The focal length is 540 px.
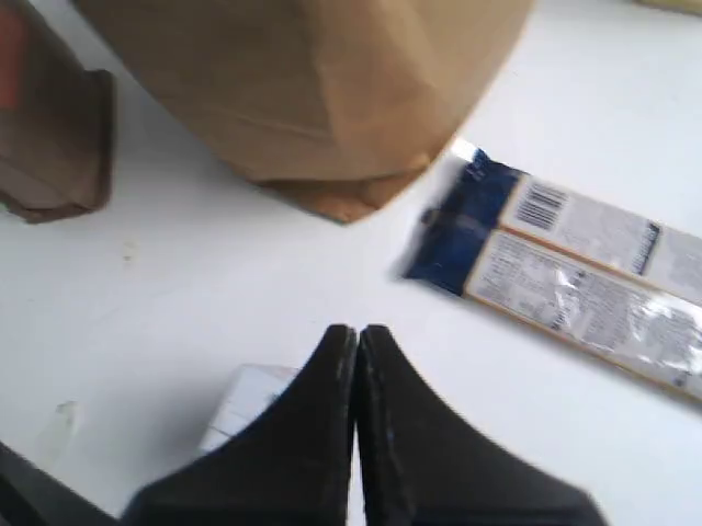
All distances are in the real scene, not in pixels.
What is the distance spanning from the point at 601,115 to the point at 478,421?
0.220 meters

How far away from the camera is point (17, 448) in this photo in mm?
359

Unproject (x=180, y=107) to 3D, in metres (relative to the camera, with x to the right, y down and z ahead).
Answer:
(-0.080, -0.063, 0.257)

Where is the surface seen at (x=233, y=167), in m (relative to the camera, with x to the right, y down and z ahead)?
(-0.073, -0.046, 0.339)

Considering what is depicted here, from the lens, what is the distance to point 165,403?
35.0 centimetres

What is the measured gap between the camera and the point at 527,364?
1.062ft

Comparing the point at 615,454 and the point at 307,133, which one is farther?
the point at 615,454

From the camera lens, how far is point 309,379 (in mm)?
90

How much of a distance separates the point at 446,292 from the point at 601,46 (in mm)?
213

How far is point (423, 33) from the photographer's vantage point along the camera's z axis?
20.4 centimetres

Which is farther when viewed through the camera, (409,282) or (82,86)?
(82,86)

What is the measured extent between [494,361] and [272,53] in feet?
0.738

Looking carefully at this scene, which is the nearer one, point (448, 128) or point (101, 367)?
point (448, 128)

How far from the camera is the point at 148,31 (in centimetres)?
20.0

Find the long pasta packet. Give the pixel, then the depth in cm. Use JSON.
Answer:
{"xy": [591, 296], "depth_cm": 31.1}

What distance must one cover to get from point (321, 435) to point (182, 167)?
14.39 inches

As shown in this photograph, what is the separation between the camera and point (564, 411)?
0.313m

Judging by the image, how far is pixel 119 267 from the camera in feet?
1.269
